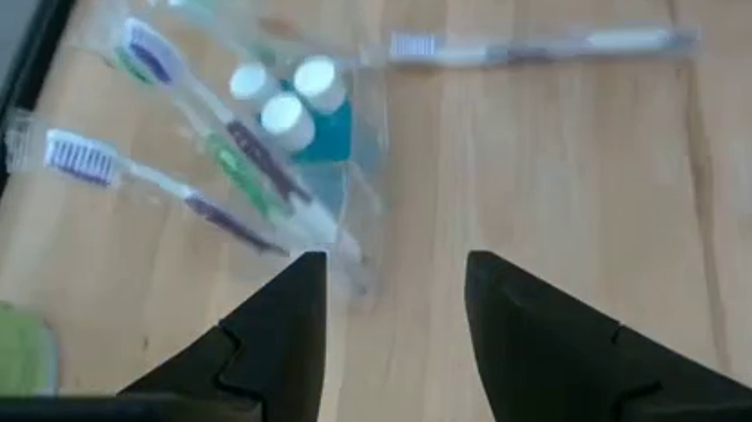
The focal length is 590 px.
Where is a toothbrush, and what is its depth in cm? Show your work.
Pixel: (633, 42)
Edges: (390, 51), (692, 44)
Apparent size = sqrt((692 - 390)^2 + (51 - 44)^2) = 302 px
Actual size: about 18.7 cm
Distance = focal length * actual size / apparent size = 590 * 18.7 / 302 = 36.5 cm
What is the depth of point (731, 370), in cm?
27.5
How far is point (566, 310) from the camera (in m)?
0.081
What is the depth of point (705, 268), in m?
0.297
